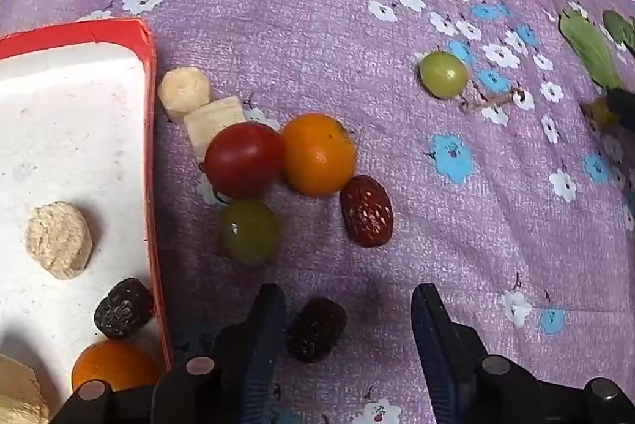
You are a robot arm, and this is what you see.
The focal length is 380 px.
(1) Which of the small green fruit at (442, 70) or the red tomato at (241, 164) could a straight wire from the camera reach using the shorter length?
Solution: The red tomato
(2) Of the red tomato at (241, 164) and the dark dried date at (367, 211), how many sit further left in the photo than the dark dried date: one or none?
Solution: One
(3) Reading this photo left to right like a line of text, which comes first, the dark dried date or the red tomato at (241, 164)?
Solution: The red tomato
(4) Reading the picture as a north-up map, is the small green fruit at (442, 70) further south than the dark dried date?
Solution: No
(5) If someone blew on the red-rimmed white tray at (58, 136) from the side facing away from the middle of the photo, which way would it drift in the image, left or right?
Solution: Right
